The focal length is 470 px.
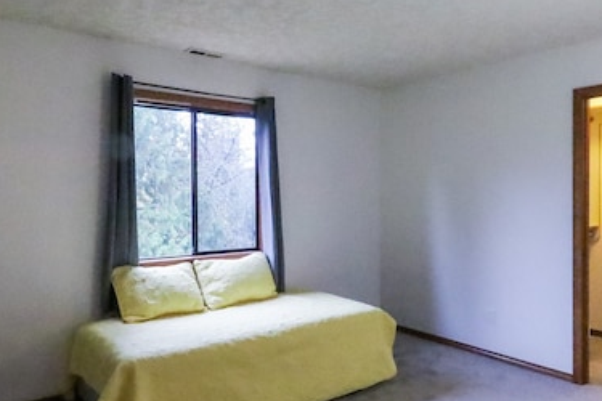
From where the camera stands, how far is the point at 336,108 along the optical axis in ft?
14.6

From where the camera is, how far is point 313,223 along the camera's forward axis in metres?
4.26

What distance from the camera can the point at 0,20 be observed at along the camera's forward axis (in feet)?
9.28

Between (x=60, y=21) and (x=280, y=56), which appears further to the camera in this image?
(x=280, y=56)

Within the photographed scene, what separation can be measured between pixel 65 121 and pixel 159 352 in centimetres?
165

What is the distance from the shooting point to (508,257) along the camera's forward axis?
3.69m

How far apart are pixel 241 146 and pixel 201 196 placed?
56cm

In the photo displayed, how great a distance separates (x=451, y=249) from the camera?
409 cm

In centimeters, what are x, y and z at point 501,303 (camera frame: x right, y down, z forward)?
(162, 84, 372)

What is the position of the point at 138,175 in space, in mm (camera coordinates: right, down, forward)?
(-1166, -172, 3375)

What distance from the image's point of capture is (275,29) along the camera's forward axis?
304 cm

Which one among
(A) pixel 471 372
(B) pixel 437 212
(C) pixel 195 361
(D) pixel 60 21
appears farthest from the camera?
(B) pixel 437 212

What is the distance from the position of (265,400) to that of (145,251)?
1.43 metres

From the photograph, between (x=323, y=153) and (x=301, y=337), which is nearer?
(x=301, y=337)

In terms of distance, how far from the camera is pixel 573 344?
327 cm

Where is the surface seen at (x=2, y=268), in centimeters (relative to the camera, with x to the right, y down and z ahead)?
(-180, 42, 281)

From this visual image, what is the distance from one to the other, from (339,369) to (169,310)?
3.93 feet

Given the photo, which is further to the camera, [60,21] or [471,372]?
[471,372]

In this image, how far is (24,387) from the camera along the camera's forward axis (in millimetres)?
2855

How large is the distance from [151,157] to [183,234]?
63cm

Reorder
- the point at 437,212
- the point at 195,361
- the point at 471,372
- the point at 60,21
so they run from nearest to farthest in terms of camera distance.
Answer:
the point at 195,361, the point at 60,21, the point at 471,372, the point at 437,212

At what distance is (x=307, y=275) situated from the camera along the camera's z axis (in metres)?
4.19

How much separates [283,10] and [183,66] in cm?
111
